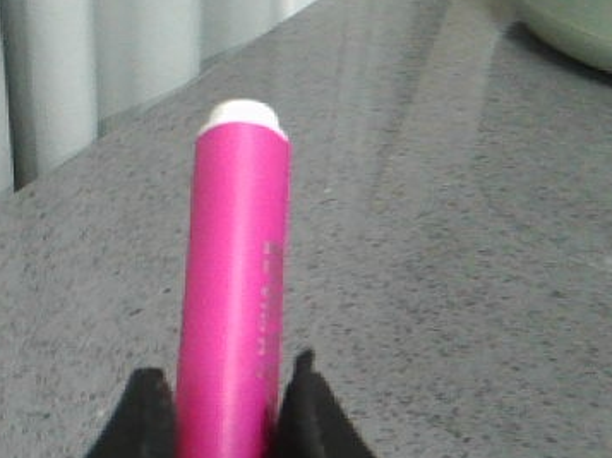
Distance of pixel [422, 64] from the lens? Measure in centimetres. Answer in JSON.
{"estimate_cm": 62.3}
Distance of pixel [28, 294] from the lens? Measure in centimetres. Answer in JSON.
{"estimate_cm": 37.5}
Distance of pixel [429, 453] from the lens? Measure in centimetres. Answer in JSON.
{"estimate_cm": 33.5}
